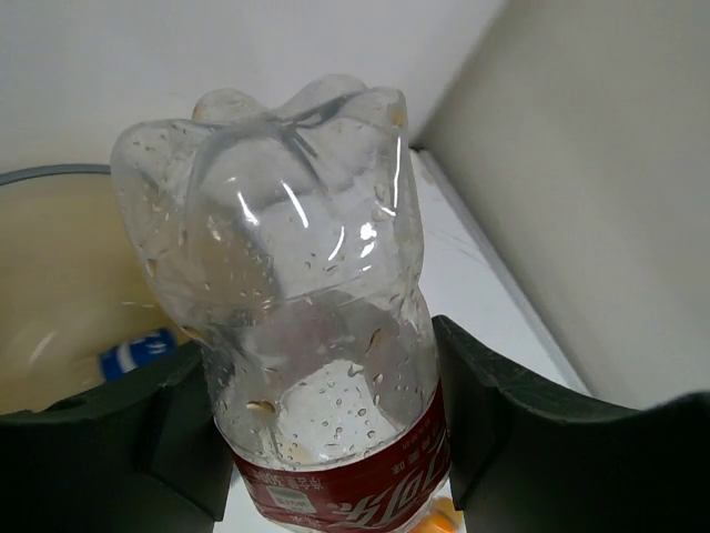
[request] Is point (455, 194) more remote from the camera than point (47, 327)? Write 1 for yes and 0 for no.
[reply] 1
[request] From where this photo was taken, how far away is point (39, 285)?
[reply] around 348 mm
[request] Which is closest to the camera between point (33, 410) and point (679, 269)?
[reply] point (33, 410)
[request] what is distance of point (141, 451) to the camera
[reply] around 74 mm
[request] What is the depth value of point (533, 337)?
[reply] around 716 mm
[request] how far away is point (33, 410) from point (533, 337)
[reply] around 667 mm
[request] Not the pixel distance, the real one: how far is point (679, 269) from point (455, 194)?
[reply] around 345 mm
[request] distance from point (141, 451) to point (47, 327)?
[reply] around 398 mm
